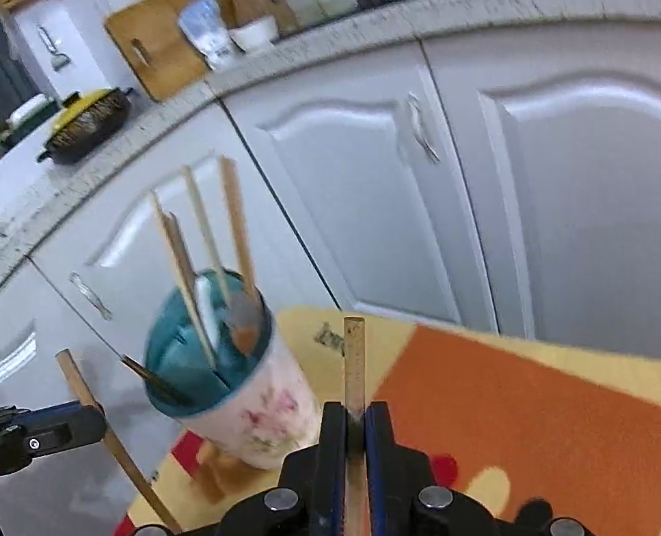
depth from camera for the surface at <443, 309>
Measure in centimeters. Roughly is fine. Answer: 86
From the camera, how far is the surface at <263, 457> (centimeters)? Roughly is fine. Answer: 33
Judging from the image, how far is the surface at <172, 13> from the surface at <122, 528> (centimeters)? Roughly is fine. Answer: 112
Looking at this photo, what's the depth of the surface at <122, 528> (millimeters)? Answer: 345
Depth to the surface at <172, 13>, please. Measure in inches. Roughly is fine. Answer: 36
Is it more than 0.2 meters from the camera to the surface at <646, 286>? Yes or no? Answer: Yes
